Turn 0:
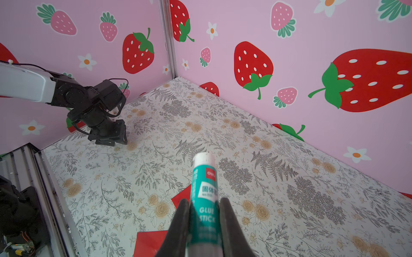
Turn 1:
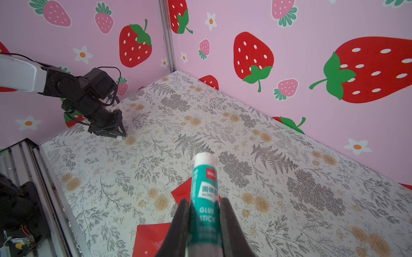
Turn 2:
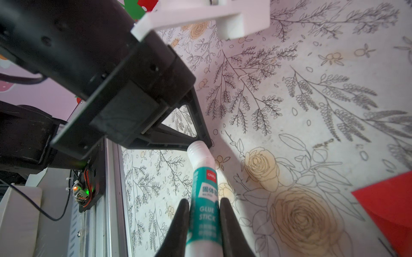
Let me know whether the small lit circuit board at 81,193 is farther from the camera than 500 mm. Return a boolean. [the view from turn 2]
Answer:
False
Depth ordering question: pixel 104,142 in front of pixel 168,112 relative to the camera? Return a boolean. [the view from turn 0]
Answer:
True
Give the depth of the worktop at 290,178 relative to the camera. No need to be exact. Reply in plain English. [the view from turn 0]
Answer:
Roughly 469 mm.
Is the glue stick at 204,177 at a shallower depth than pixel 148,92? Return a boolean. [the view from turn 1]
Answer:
True
